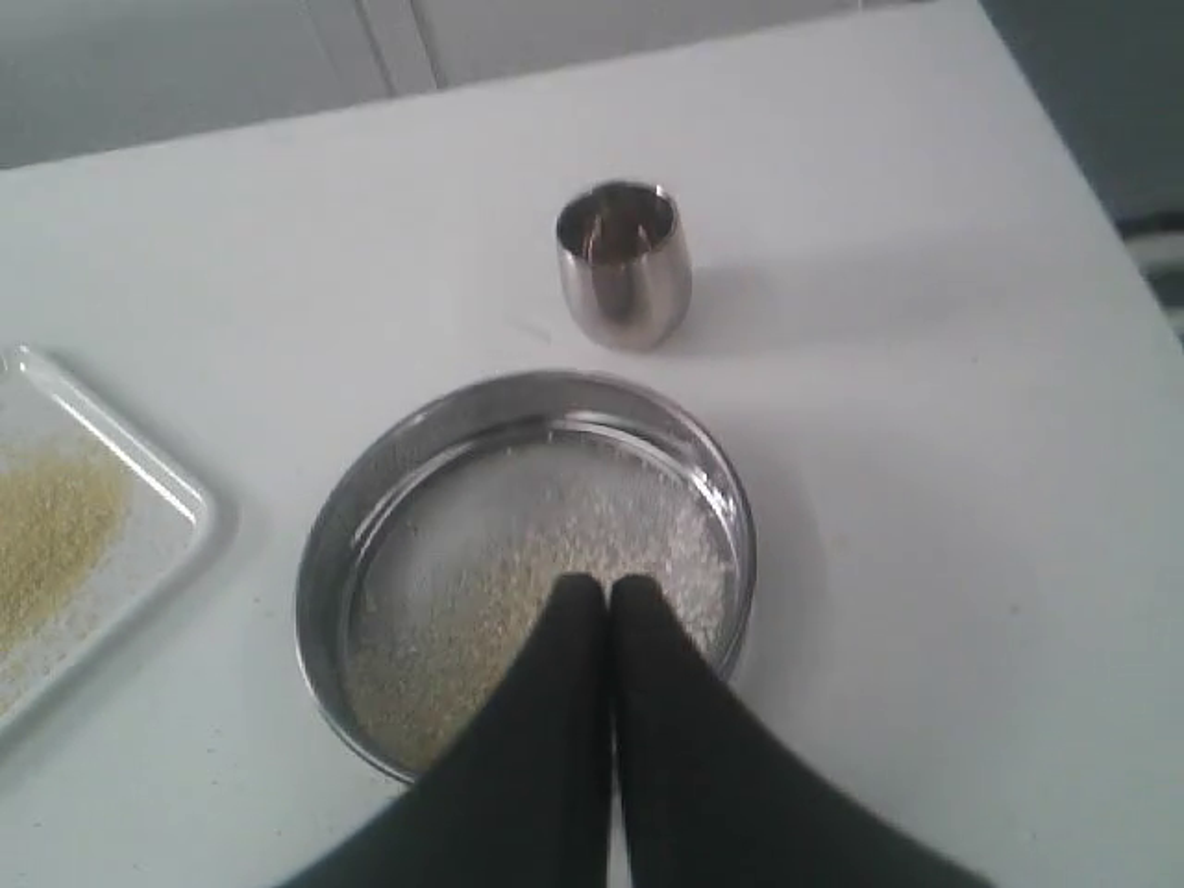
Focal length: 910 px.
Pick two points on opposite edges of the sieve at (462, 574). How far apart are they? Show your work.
Real size ≈ 21.0 cm
Edges: (298, 630), (740, 482)
Apparent size = √((740 − 298)² + (630 − 482)²) = 466 px
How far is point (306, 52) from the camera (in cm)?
102.9
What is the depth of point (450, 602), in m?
0.449
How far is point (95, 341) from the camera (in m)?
0.604
